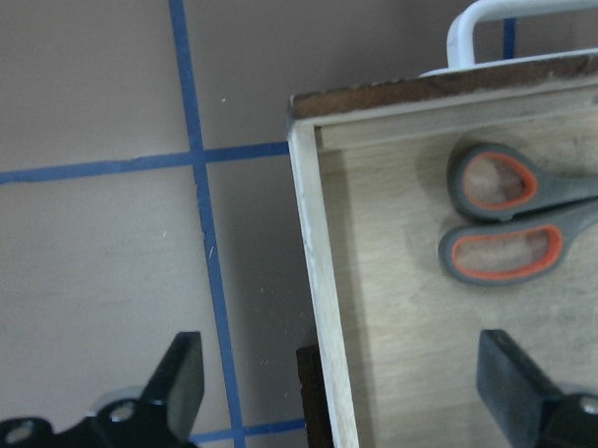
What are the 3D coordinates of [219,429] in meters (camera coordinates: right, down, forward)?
(-0.068, 0.179, 0.399)

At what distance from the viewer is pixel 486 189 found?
255 millimetres

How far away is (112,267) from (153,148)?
0.324ft

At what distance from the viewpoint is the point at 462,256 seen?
0.841 feet

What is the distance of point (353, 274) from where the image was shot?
0.253m

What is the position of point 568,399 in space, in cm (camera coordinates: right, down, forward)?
(5.9, 3.9, 10.0)

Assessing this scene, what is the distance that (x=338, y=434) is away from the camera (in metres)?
0.226

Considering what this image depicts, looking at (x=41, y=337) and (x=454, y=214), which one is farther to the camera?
(x=41, y=337)

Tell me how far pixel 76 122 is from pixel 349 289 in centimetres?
23.1

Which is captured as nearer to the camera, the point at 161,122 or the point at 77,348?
the point at 161,122

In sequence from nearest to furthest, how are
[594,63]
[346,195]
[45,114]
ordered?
[594,63], [346,195], [45,114]

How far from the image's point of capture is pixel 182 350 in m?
0.130

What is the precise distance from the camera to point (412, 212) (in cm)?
25.3

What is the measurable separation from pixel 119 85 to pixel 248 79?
91mm

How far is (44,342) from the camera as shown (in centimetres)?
36.9

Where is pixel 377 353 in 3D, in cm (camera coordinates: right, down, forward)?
(4.4, 7.3, 25.7)

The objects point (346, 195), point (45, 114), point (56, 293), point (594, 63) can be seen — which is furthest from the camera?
point (56, 293)

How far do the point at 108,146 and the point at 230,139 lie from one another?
0.089 metres

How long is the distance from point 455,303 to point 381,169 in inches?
3.41

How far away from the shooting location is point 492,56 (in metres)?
0.343

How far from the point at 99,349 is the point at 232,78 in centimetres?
23.9

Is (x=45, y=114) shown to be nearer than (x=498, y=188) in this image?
No

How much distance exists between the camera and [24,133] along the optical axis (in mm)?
331
